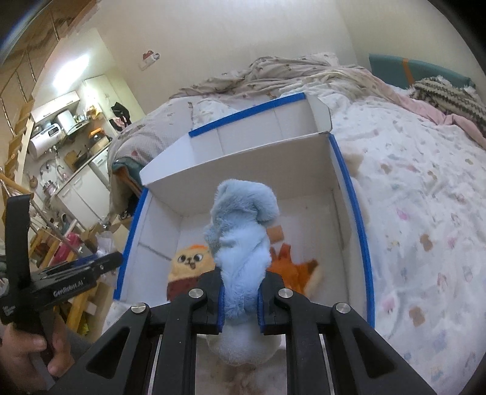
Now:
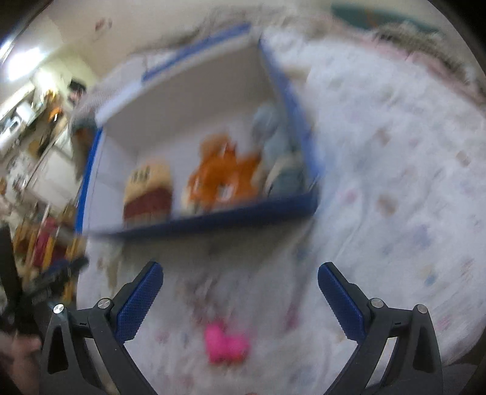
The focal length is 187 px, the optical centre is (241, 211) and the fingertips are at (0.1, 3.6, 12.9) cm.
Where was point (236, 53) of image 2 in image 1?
[303, 142]
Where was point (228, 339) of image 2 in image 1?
out of view
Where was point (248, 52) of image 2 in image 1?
[316, 145]
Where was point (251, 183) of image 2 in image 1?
[304, 289]
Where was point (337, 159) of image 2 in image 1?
[384, 266]
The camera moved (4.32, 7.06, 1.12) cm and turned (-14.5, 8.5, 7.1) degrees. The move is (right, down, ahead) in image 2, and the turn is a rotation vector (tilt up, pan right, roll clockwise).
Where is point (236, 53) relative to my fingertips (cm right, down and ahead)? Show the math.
In image 1: (303, 142)
Lens distortion: too large to triangulate
Depth ≈ 19.1 cm
Right of the camera ≈ -0.7 cm
Down from the camera ≈ -21.9 cm
Offset = (right, down, depth) - fingertips = (-0.7, -21.9, 19.1) - (0.1, 3.6, 12.9) = (-0.8, -25.5, 6.2) cm
Between the fingers? no
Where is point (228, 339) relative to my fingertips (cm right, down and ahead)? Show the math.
In image 1: out of view, so can't triangulate
Depth ≈ 16.3 cm
Right of the camera ≈ -1.4 cm
Down from the camera ≈ 13.5 cm
Offset = (right, down, depth) - fingertips = (-1.4, 13.5, 16.3) - (0.1, 3.6, 12.9) = (-1.5, 9.9, 3.4) cm
Between the fingers? no
